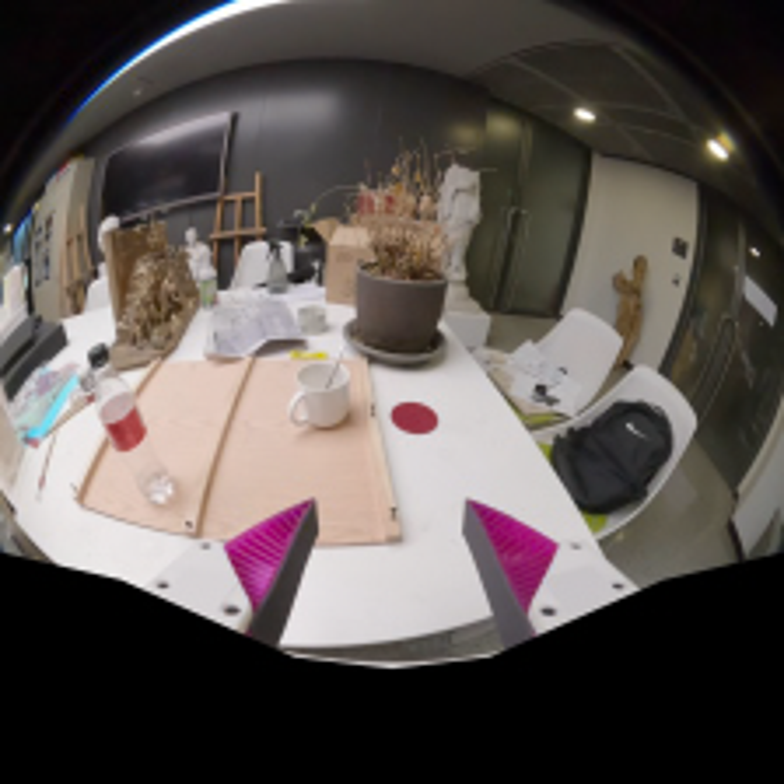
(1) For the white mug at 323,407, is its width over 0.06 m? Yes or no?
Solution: Yes
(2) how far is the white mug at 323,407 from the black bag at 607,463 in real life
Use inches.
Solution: 32.9 in
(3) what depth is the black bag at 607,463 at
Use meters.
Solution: 0.749 m
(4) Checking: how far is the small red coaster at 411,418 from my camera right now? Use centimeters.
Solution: 57.4 cm
